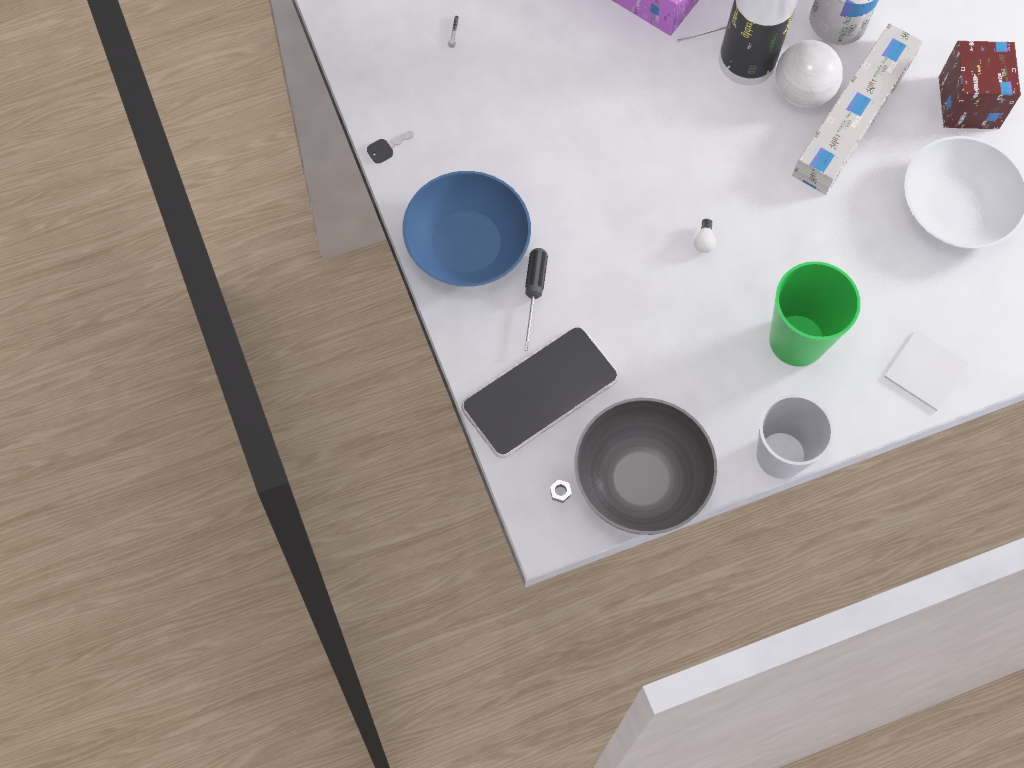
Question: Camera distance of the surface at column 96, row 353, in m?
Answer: 2.60

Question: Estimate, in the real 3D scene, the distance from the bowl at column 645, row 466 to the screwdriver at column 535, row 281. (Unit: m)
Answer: 0.23

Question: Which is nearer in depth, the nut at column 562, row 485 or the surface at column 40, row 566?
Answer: nut at column 562, row 485

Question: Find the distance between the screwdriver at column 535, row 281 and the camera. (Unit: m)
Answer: 1.66

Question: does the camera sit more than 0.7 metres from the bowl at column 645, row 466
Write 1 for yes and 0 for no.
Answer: 1

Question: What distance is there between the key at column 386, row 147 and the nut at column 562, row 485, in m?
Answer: 0.43

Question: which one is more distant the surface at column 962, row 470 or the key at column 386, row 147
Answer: surface at column 962, row 470

